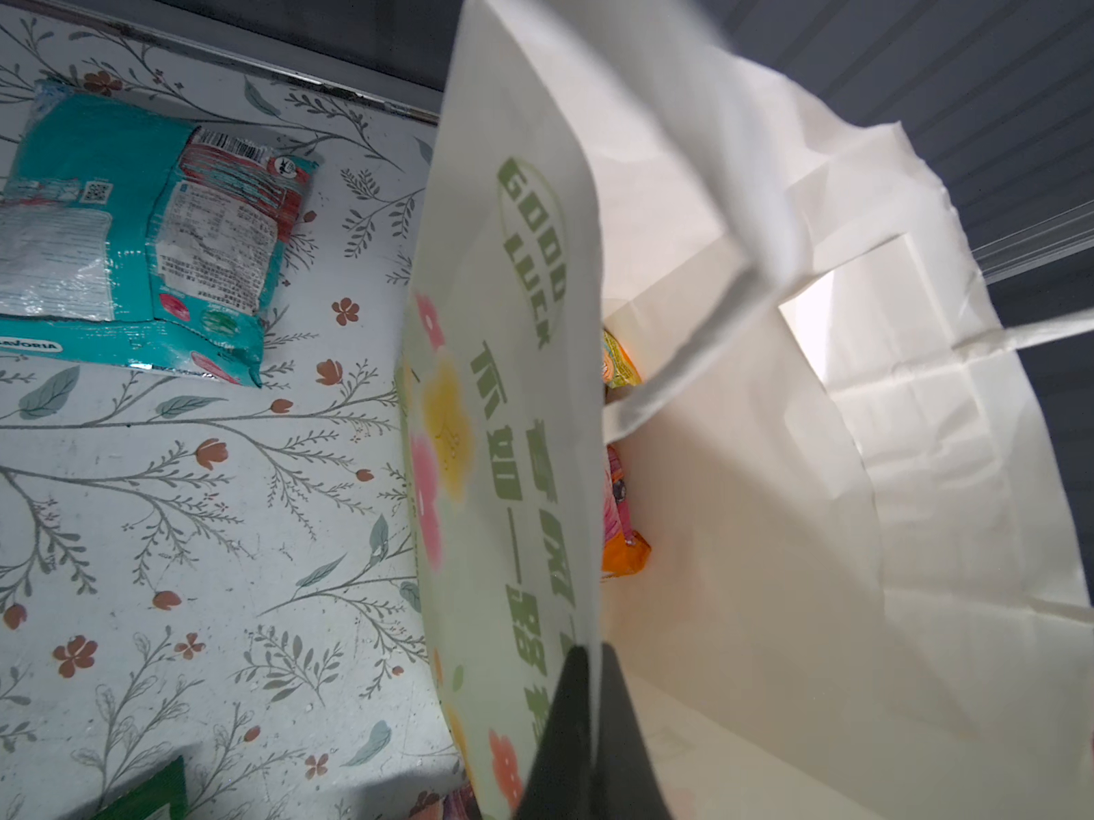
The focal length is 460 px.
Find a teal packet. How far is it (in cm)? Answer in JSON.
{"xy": [125, 266], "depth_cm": 22.9}
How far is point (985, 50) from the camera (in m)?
0.347
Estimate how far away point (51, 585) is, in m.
0.229
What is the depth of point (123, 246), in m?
0.228
